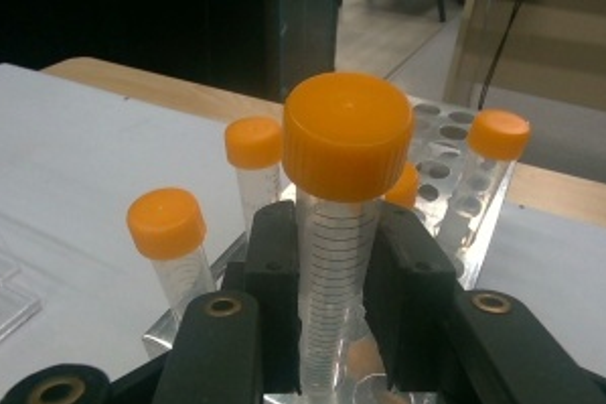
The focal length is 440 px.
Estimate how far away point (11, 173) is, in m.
0.359
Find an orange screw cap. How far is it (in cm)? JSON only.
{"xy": [254, 132], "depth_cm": 15.5}
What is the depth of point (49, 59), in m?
1.021
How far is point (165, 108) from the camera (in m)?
0.450
